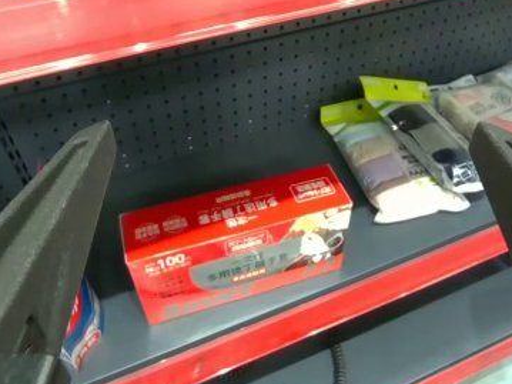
### Tell me how long the red box at pixel (227, 243) is, end to end.
9.3 in end to end.

### In this picture, how far from the camera is the red box at pixel (227, 243)?
The depth is 18.6 in.

